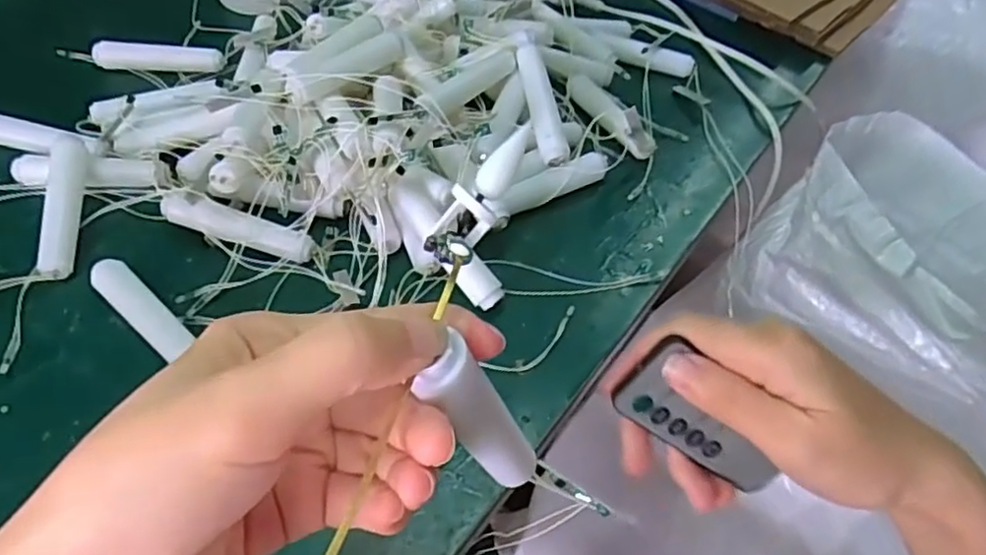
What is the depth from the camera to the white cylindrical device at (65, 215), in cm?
39.7
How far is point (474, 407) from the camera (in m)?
0.20
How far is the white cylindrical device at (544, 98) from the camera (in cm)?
45.1
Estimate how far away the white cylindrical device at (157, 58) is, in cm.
49.7
